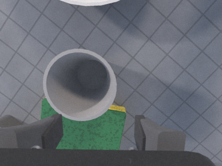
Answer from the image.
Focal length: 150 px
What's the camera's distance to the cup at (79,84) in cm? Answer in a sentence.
The depth at the cup at (79,84) is 20.4 cm.
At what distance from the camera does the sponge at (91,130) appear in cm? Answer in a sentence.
The sponge at (91,130) lies at roughly 20.0 cm from the camera.
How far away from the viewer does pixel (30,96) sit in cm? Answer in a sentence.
Measured from the camera, pixel (30,96) is 22.0 cm away.
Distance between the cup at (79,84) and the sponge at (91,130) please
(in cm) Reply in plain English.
Straight-line distance, the cup at (79,84) to the sponge at (91,130): 6.3 cm.
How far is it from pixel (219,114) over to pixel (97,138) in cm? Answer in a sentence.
The distance of pixel (219,114) from pixel (97,138) is about 17.6 cm.
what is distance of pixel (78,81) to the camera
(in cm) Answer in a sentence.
From the lens, pixel (78,81) is about 20.5 cm away.
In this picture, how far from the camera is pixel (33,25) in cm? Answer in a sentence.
The distance between the lens and pixel (33,25) is 19.9 cm.
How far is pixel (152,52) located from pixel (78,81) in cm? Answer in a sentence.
As the crow flies, pixel (152,52) to pixel (78,81) is 10.7 cm.
